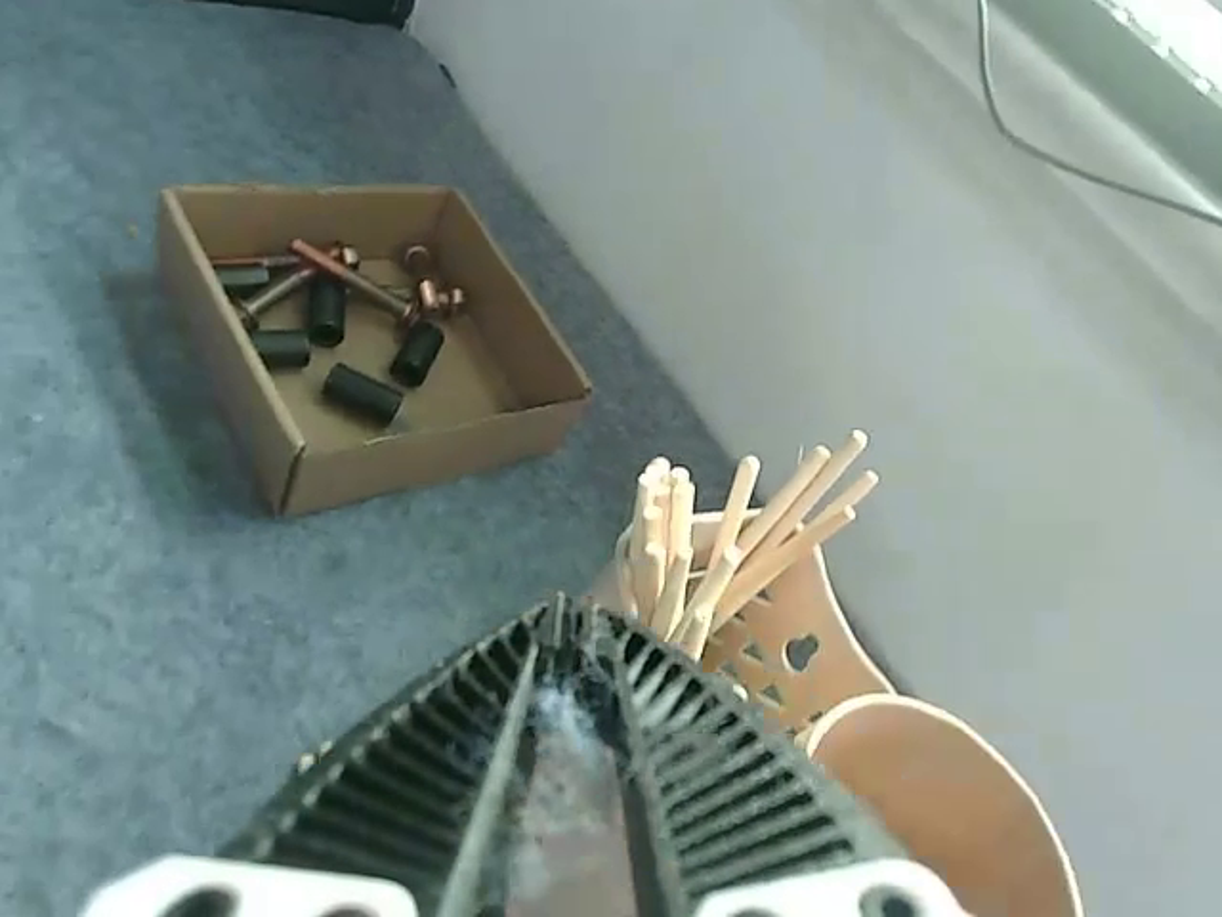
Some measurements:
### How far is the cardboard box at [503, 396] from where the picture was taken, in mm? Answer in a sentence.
Along the camera's viewing axis, the cardboard box at [503, 396] is 456 millimeters out.

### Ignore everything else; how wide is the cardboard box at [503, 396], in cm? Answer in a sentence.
The cardboard box at [503, 396] is roughly 15.6 centimeters across.

